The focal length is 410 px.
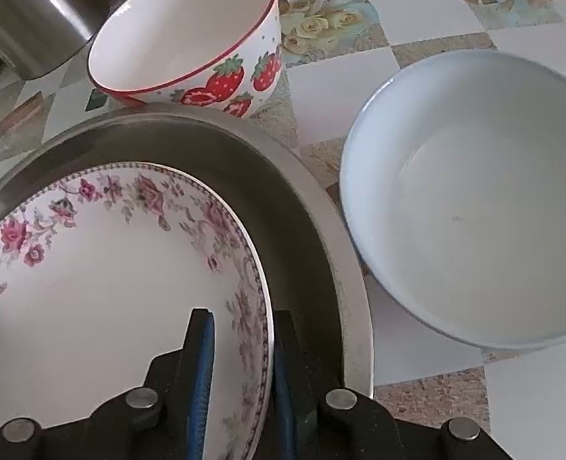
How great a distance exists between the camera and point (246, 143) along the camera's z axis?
0.479ft

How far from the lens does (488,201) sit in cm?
15.0

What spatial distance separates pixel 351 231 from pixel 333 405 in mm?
58

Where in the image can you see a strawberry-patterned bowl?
[189, 41]

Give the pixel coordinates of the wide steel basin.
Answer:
(314, 225)

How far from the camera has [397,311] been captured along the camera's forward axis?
0.163m

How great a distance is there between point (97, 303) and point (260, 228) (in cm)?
8.2

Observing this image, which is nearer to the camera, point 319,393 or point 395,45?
point 319,393

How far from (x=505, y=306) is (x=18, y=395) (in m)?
0.212

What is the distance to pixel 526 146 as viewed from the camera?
0.471 feet

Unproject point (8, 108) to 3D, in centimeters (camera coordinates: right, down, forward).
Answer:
(-26.7, -12.0, 31.8)

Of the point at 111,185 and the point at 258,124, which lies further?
the point at 258,124

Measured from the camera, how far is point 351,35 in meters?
0.232

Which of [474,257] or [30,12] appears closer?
[474,257]

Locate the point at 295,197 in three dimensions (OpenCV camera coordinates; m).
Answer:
(0.004, -0.010, 0.129)

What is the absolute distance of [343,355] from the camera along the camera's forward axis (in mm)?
103

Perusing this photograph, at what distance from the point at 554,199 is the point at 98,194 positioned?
0.196 meters

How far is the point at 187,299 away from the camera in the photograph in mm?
148

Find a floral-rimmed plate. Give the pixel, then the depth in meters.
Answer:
(97, 297), 0.162 meters

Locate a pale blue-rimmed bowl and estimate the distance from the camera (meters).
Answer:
(491, 199), 0.150 meters

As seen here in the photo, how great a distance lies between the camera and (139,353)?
14.6 centimetres
